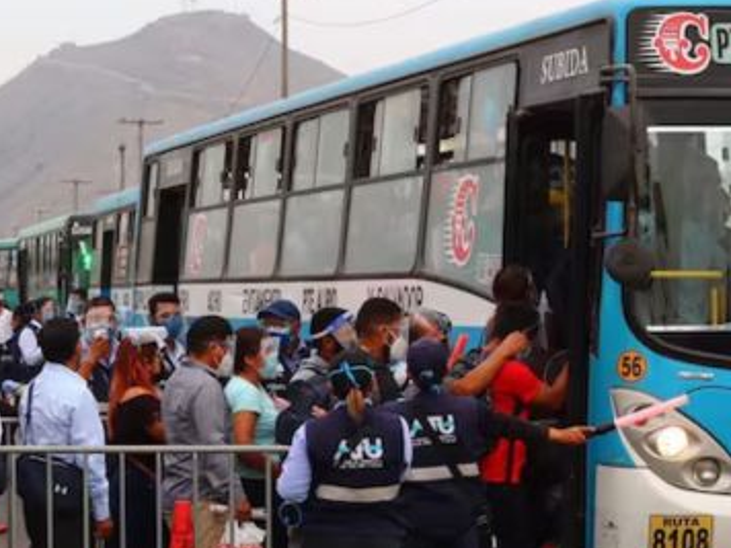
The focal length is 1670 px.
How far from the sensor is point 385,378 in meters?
6.58

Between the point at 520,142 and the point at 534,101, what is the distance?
25 cm

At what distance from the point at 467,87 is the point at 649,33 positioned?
211 cm

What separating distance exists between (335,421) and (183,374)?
208 cm

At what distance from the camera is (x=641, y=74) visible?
8323 mm

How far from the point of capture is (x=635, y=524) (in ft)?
26.3

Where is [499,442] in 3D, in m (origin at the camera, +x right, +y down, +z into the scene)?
(0.62, 0.78, 7.73)

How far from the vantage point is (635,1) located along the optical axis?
843cm

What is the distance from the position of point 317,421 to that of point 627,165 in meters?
2.37

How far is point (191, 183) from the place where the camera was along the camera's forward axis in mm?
16874

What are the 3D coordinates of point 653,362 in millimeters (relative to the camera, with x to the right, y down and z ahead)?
(1403, 429, 8126)

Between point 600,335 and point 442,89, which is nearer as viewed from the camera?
point 600,335

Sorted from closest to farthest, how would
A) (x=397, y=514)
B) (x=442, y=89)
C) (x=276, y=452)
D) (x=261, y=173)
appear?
(x=397, y=514) → (x=276, y=452) → (x=442, y=89) → (x=261, y=173)

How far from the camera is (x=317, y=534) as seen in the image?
245 inches

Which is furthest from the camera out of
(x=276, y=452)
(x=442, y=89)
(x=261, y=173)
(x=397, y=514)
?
(x=261, y=173)

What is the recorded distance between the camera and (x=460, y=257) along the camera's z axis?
33.5 feet

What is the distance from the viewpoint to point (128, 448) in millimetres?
7498

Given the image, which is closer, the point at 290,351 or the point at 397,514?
the point at 397,514

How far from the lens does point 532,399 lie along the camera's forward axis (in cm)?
780

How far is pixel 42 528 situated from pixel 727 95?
155 inches

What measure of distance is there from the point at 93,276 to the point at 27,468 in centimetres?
2465

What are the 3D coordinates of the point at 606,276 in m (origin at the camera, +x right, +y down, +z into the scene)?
(1.19, 0.01, 8.24)

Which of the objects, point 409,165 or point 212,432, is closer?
point 212,432
